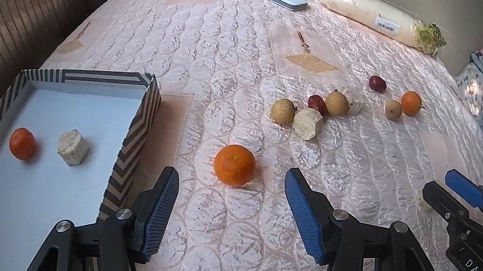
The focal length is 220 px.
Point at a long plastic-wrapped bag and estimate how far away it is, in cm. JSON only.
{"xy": [380, 16], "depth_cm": 33.7}
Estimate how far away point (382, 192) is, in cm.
16.6
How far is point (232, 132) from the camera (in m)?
0.200
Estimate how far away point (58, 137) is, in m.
0.179
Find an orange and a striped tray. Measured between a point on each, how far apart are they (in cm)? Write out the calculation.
Orange: at (234, 161), depth ≈ 15.6 cm
Striped tray: at (60, 95), depth ≈ 21.4 cm
Difference across the image ≈ 22.6 cm
Depth difference = 21.4 − 15.6 = 5.8 cm
Straight-line distance = √(difference across the image² + depth difference²) = √(22.6² + 5.8²) = 23.3 cm
